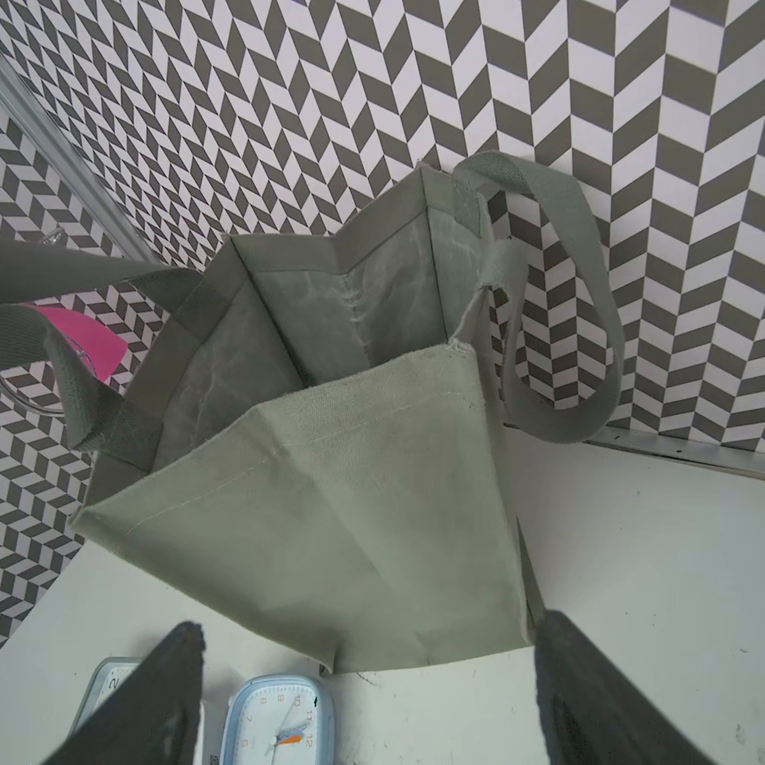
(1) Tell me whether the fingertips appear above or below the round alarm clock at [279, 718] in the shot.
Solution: above
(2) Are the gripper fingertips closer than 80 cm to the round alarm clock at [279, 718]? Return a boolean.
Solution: true
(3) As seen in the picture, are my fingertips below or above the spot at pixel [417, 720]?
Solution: above
